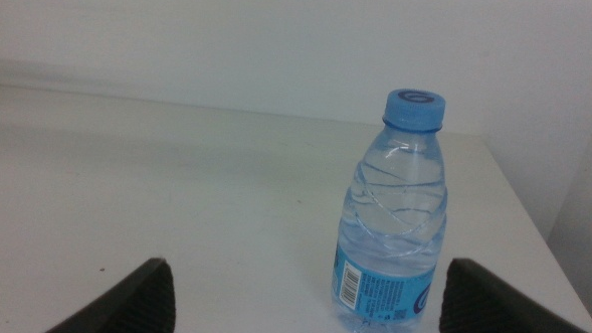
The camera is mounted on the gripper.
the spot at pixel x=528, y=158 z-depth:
0.656 meters
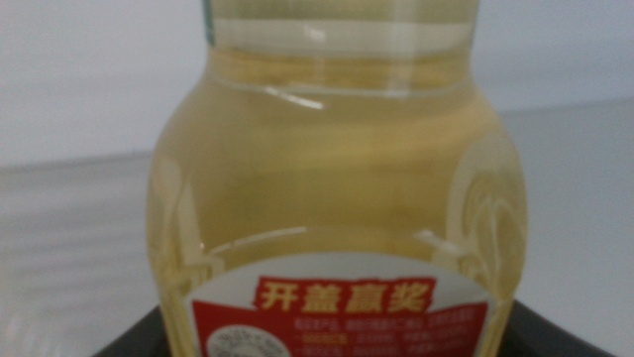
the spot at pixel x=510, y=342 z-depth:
0.077 meters
